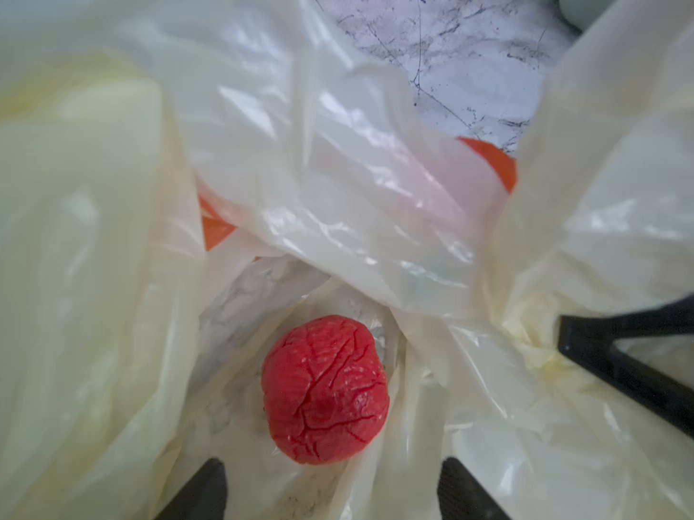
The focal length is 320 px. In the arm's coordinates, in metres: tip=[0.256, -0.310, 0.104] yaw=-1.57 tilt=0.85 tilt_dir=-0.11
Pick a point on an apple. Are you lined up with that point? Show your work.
Apple: at (323, 390)
Where the gripper would land if lowered straight down: (313, 458)
Error right in the picture ≈ 0.003 m
Error up in the picture ≈ 0.026 m
Picture right, in the arm's axes = (cos(yaw), sin(yaw)) = (cos(-1.57), sin(-1.57)) = (0.001, -1.000)
Picture up, in the arm's axes = (-sin(yaw), cos(yaw)) = (1.000, 0.001)
Move = error right * picture right + error up * picture up = 0.003 * (0.001, -1.000) + 0.026 * (1.000, 0.001) = (0.026, -0.003) m
Target = tip + move = (0.256, -0.310) + (0.026, -0.003) = (0.282, -0.313) m
Distance to move = sqrt(0.026^2 + (-0.003)^2) = 0.026 m
Lined up (within 0.02 m)? 0.026 >= 0.02, so no
